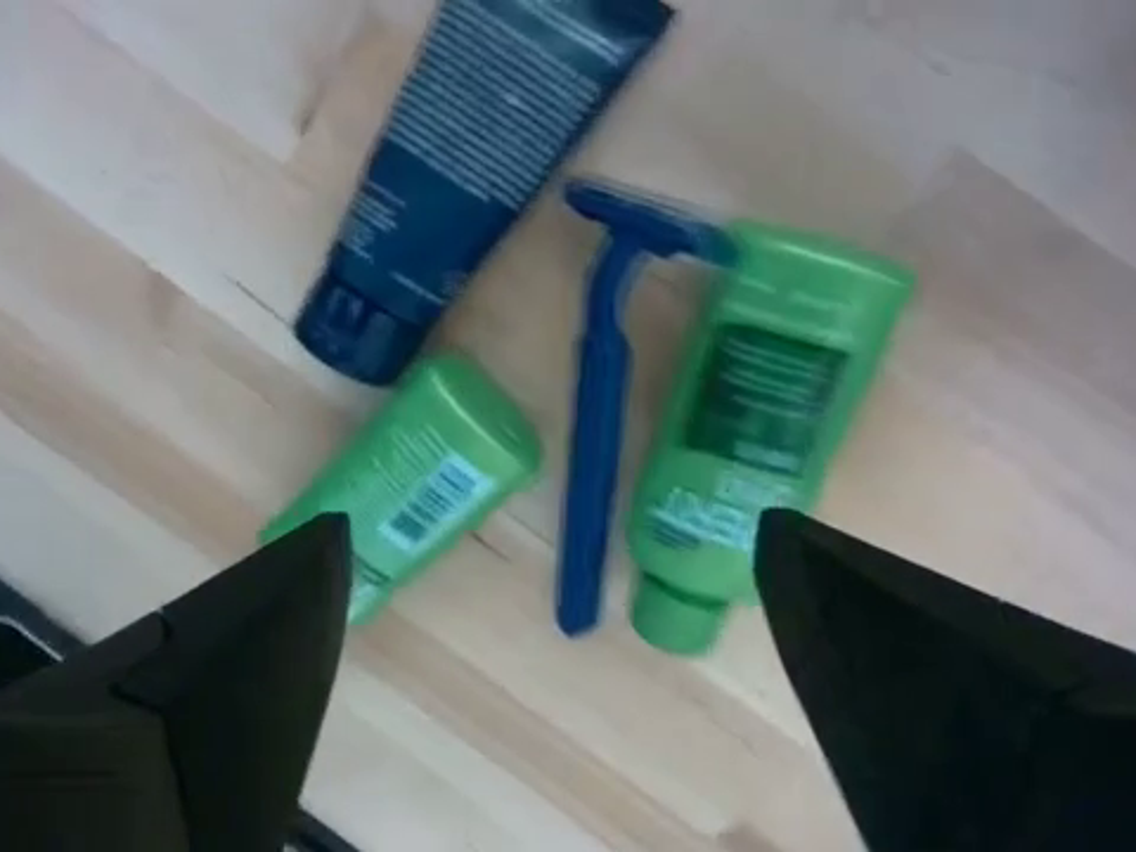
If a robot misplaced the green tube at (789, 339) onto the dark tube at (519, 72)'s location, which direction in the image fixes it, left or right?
right
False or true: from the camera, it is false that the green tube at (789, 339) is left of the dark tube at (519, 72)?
true
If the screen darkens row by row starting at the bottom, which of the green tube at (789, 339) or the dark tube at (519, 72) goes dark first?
the green tube
